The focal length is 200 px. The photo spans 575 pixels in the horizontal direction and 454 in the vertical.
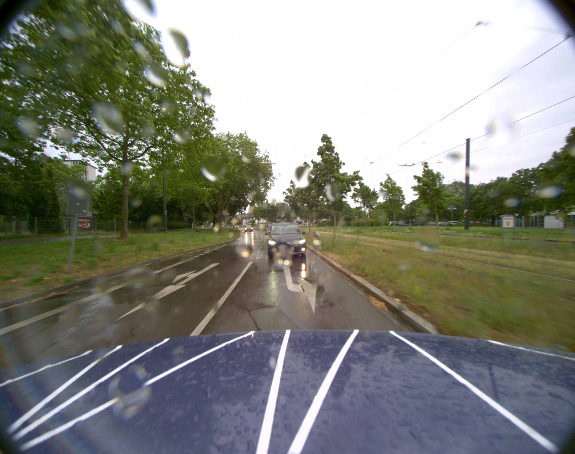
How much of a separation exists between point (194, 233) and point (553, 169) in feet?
136

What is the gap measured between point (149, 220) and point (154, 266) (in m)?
25.1

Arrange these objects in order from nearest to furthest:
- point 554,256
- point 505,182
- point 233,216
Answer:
point 554,256, point 505,182, point 233,216

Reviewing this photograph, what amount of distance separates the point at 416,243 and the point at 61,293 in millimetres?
18104

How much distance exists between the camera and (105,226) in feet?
74.7

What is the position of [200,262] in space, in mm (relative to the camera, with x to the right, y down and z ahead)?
(-4049, 1547, 9301)

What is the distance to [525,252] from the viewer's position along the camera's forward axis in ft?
30.5

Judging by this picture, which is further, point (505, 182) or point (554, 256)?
point (505, 182)

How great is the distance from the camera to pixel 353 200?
27.8 metres

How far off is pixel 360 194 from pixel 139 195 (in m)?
30.1

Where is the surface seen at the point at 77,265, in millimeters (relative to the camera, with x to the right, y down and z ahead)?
(-7571, 1295, 7253)

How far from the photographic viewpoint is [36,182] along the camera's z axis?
14.7 m

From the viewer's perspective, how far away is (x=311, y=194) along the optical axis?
699 inches

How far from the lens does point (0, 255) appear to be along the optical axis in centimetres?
763

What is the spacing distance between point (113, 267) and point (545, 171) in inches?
1649

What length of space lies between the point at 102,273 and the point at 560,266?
1550cm

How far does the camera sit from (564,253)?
319 inches

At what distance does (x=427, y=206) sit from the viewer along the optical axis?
52.6 feet

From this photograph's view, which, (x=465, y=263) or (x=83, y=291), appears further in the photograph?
(x=465, y=263)

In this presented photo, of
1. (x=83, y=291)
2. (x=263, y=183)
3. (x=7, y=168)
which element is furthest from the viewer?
(x=263, y=183)

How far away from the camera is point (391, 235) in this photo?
19213 millimetres

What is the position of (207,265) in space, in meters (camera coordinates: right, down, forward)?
(-3.54, 1.57, 8.85)

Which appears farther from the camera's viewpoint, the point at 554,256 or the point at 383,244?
the point at 383,244
